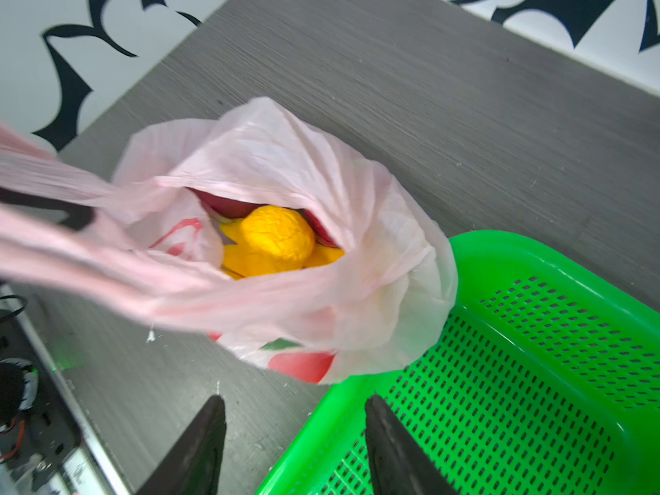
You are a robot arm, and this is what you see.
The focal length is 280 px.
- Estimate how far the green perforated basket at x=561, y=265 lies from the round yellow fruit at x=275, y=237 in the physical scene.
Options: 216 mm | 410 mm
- 216 mm
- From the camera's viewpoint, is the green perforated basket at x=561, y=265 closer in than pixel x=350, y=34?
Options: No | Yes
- Yes
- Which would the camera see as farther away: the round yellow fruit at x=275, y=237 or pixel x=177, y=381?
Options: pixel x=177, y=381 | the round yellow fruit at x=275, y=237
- pixel x=177, y=381
